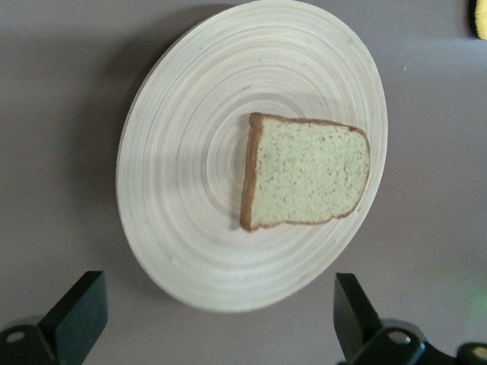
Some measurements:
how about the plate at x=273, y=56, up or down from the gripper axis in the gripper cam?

Up

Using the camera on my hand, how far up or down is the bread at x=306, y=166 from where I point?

26 mm up

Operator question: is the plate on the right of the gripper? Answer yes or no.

Yes

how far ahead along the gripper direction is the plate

Around 202 mm

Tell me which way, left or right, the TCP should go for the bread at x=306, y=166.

Right

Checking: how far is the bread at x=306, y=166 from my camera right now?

Around 393 mm

